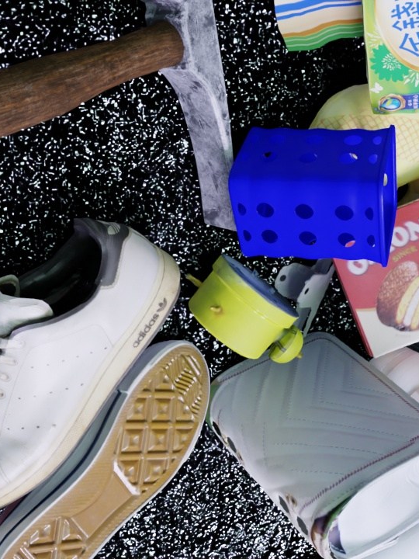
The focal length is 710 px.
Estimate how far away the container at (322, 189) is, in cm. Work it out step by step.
Endpoints: (229, 196), (397, 196)
True size ≈ 12.9 cm
Apparent size = 397 - 229 = 168 px
Distance from the camera = focal length × true size / apparent size = 710 × 12.9 / 168 = 54.5 cm
